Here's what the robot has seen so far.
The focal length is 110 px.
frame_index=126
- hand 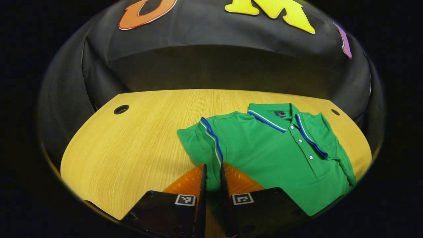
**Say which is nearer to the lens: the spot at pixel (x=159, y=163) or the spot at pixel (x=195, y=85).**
spot at pixel (x=159, y=163)

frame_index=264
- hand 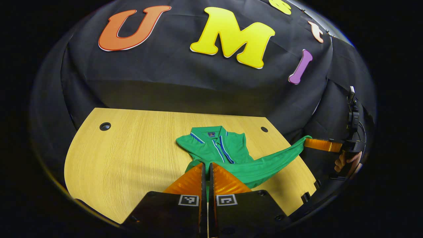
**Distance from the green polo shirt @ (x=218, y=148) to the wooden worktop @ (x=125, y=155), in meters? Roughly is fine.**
0.35

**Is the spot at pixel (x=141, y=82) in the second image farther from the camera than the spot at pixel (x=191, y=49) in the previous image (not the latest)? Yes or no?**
Yes

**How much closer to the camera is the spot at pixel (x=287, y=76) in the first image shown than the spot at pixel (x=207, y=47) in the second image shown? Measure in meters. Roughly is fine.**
0.05

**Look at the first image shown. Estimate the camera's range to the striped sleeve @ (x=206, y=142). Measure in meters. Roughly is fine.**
0.16

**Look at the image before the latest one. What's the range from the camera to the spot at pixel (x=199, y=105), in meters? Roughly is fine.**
0.23

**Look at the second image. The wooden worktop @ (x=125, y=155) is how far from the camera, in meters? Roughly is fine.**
0.25

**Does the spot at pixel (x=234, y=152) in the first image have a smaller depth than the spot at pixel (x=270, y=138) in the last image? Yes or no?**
Yes

